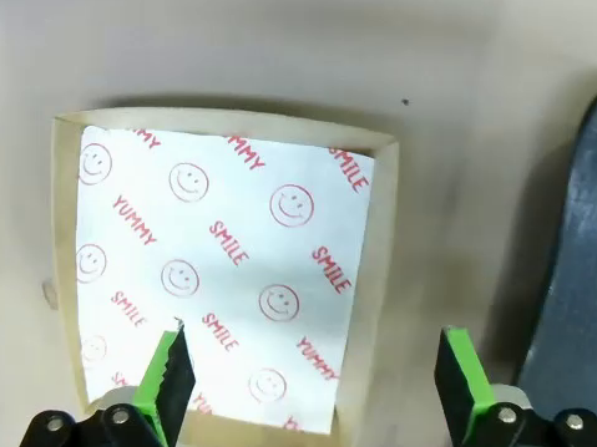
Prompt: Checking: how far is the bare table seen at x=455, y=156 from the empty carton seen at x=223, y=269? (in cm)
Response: about 10.7 cm

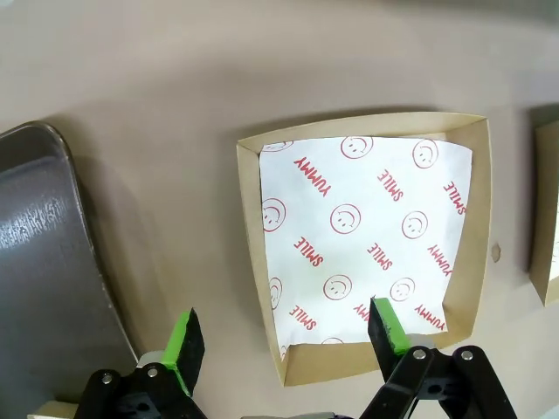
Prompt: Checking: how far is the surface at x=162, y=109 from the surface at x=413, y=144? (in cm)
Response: about 14.0 cm

